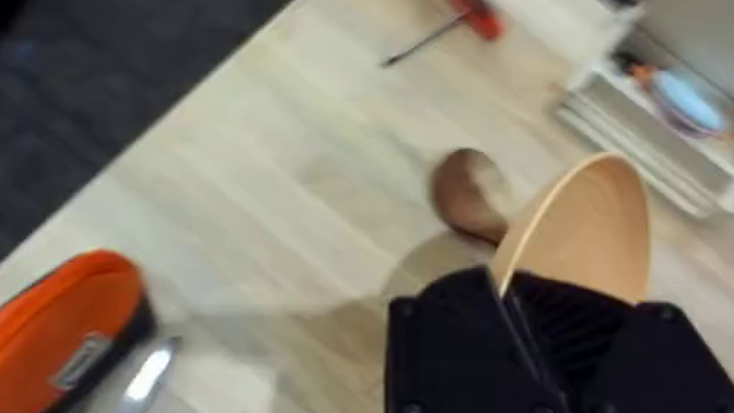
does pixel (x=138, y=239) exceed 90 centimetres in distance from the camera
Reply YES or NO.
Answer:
NO
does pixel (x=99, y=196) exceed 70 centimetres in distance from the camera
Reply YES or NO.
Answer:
NO
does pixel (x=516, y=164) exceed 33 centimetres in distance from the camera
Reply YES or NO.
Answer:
YES
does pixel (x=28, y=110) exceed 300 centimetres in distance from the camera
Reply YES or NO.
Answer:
NO
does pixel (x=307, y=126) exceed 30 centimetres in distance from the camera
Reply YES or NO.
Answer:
YES
